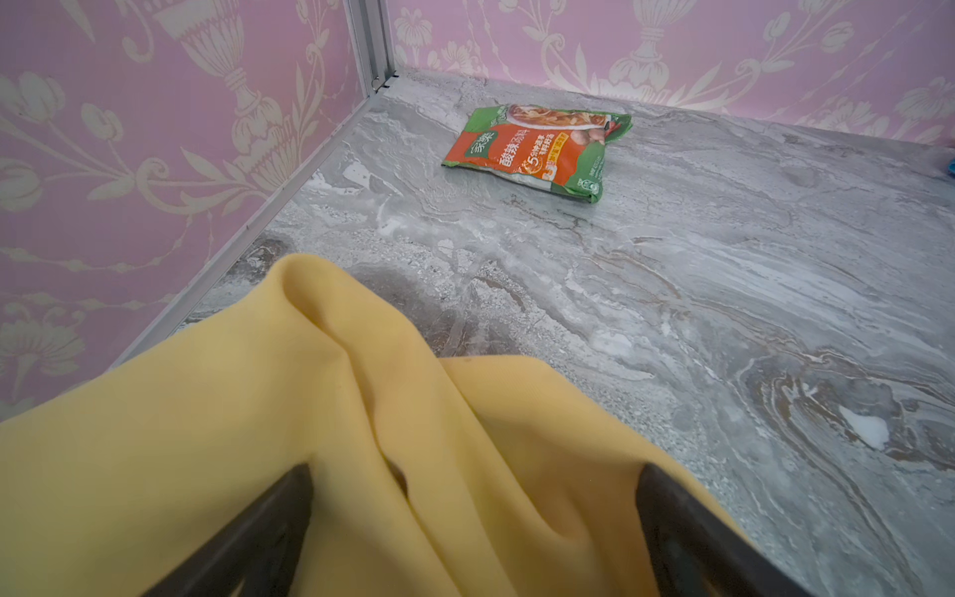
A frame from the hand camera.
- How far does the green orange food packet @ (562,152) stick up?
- approx. 30 millimetres
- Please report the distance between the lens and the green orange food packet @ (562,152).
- approx. 264 millimetres
